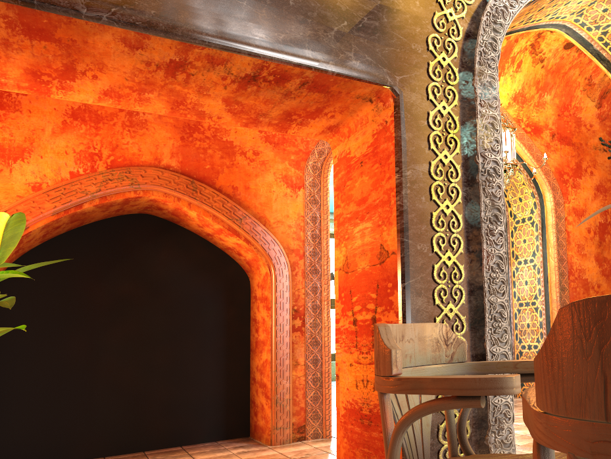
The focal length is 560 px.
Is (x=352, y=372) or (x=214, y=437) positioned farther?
(x=214, y=437)

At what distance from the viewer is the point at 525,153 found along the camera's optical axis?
26.4ft

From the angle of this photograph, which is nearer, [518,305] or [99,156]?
[99,156]

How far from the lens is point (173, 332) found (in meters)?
6.88

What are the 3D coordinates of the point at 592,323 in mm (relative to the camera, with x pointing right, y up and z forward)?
(371, -122, 666)

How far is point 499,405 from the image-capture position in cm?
341

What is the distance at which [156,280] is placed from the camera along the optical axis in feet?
22.8

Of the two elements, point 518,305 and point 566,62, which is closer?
point 566,62

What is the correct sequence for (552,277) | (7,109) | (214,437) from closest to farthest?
(7,109) → (214,437) → (552,277)

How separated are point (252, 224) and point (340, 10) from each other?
128 inches

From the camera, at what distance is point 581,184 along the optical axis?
27.7 feet

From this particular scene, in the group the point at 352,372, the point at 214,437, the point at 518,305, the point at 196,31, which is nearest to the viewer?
the point at 196,31

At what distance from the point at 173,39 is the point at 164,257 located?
4.05 meters

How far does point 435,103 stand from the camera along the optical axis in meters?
3.75

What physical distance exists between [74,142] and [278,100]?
2932 mm

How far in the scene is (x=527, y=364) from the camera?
78.2 inches

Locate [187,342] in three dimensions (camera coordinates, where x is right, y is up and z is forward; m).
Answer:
(-1.29, -1.31, 6.91)

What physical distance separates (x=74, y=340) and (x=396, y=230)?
4.33 m

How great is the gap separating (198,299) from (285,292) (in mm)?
1137

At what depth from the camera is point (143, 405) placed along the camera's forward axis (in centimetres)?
664

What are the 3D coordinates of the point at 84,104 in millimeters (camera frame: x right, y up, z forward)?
(-2075, 1186, 6246)

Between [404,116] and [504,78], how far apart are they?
5.01m

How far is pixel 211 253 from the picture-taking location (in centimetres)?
718
